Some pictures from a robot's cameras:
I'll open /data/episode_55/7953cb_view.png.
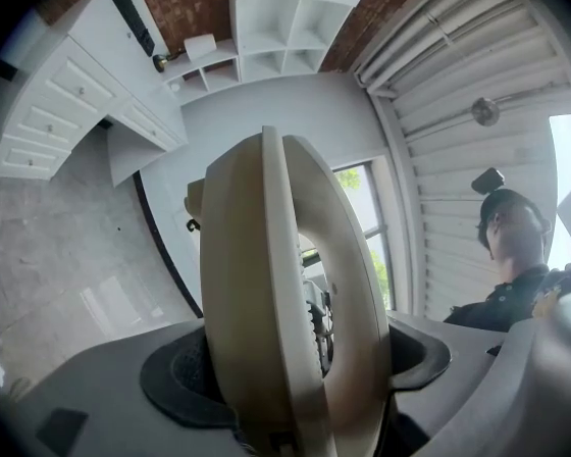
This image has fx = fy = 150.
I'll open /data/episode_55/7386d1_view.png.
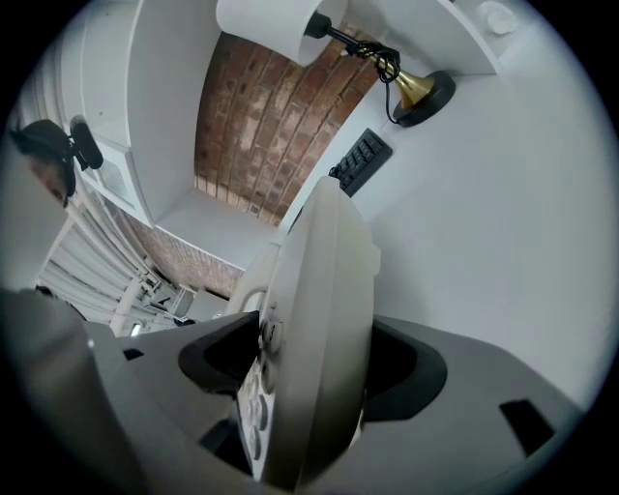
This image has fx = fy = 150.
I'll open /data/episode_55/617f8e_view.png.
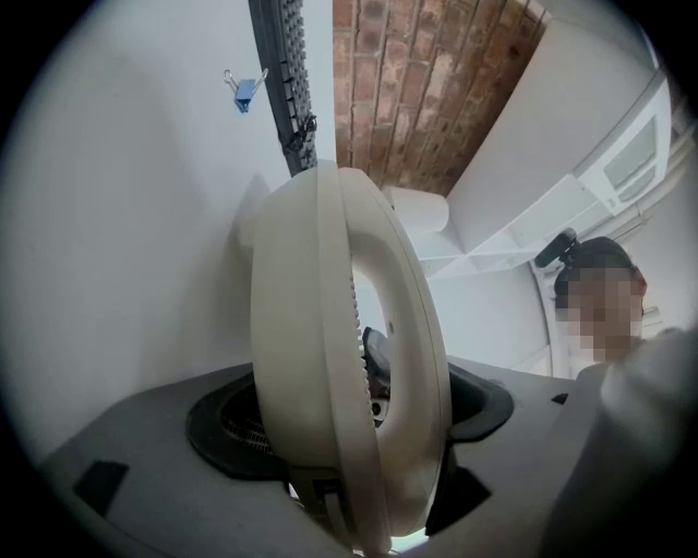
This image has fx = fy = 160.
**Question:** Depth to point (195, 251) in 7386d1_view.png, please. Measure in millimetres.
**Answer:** 1178

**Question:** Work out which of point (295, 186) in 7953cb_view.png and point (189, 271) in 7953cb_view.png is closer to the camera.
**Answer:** point (295, 186) in 7953cb_view.png

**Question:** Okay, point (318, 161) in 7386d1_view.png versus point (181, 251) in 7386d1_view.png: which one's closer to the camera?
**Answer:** point (318, 161) in 7386d1_view.png

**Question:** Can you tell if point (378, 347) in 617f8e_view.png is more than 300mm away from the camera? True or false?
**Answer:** false

